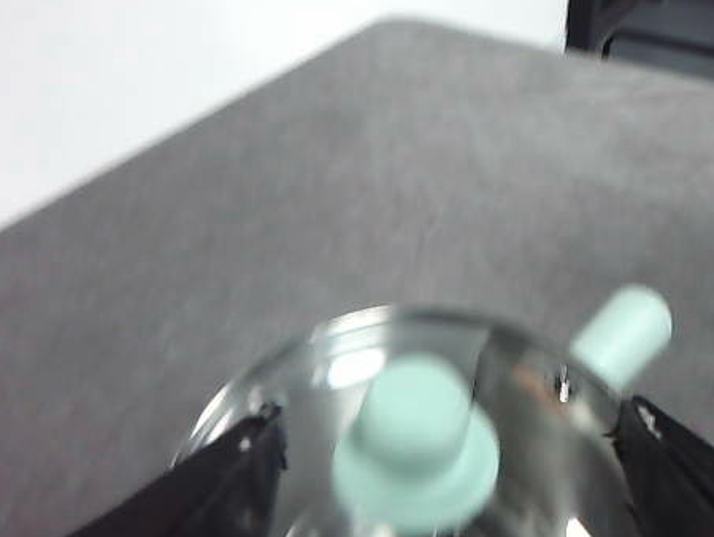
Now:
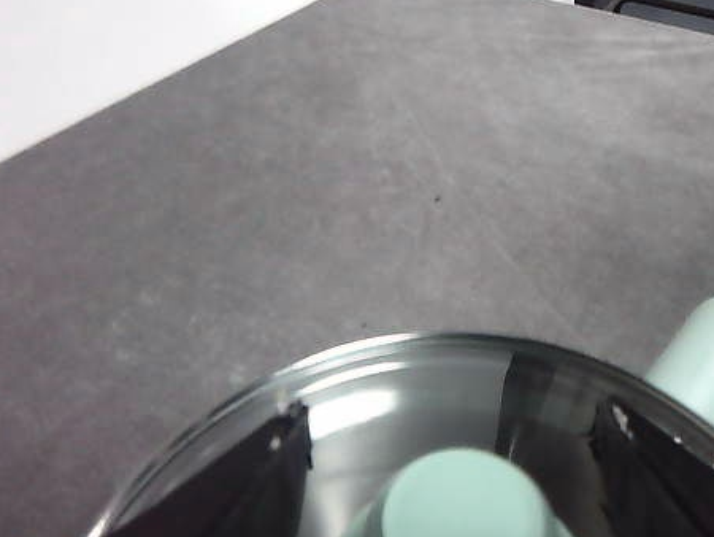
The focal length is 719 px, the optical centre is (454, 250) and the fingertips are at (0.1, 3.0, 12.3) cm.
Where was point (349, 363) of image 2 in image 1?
[340, 340]
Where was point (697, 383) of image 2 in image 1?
[603, 349]
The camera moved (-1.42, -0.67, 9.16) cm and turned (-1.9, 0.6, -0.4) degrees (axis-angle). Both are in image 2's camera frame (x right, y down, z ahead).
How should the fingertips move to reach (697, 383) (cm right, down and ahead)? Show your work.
Same point in image 1: (603, 349)
Lens distortion: small
Corrected for the turn = (603, 349) rotated by (1.9, -0.6, 0.4) degrees = (594, 326)
Shift in x = 594 - 697 = -103 px
Pixels from centre = 594 - 454 = 140 px
Depth = (focal length · move right - pixels from centre · move ahead) / shift = (719 · (-1.42) - 140 · 9.16) / (-103) = (-1020.98 - 1282.4) / (-103) = -2303.38 / (-103) = 22.4 cm
Right of the camera = (x - centre x) · depth / focal length = (697 - 454) · 22.4 / 719 = 7.6 cm
Down from the camera = (y - centre y) · depth / focal length = (383 - 250) · 22.4 / 719 = 4.1 cm
Offset = (right, down, depth) - fingertips = (7.6, 4.1, 22.4) - (0.1, 3.0, 12.3) = (7.5, 1.1, 10.1) cm
Between the fingers? no
